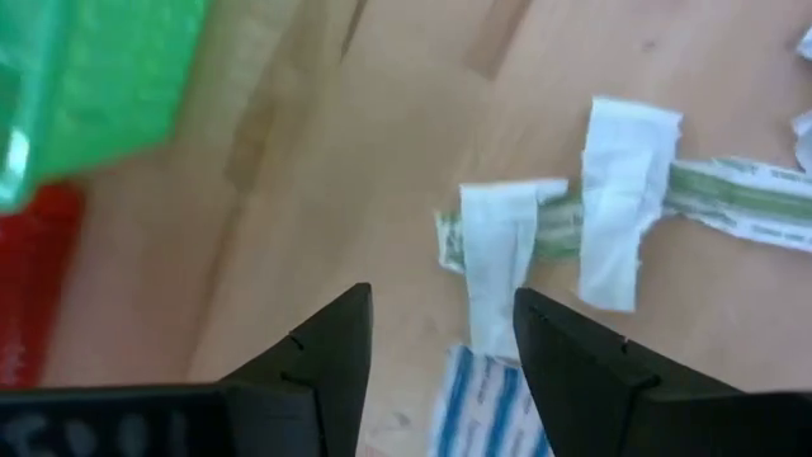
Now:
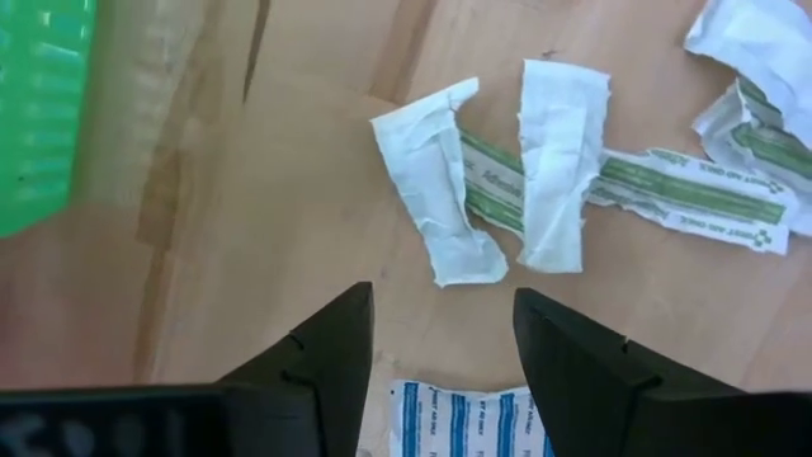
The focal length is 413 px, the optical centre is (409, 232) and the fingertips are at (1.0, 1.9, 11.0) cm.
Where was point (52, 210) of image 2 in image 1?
[153, 138]
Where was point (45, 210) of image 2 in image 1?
[146, 134]
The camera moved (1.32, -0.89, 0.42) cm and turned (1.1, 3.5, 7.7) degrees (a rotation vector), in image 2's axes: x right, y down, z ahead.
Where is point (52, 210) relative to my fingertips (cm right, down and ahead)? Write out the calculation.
Match in image 1: (153, 138)
Lens distortion: small
With the camera's turn undone = (153, 138) rotated by (-1.1, -3.5, -7.7) degrees = (107, 181)
Parallax in x = 107 - 52 = 55 px
Pixels from centre = 107 - 409 = -302 px
Depth = (focal length * move right - pixels from centre * move ahead) / parallax = (413 * 1.32 - (-302) * 0.42) / 55 = (545.16 - (-126.84)) / 55 = 672 / 55 = 12.2 cm
Right of the camera ≈ -10.7 cm
Down from the camera ≈ -0.7 cm
From the fingertips = (right, down, depth) - fingertips = (-10.7, -0.7, 12.2) - (1.0, 1.9, 11.0) = (-11.7, -2.6, 1.2) cm
Between the fingers? no
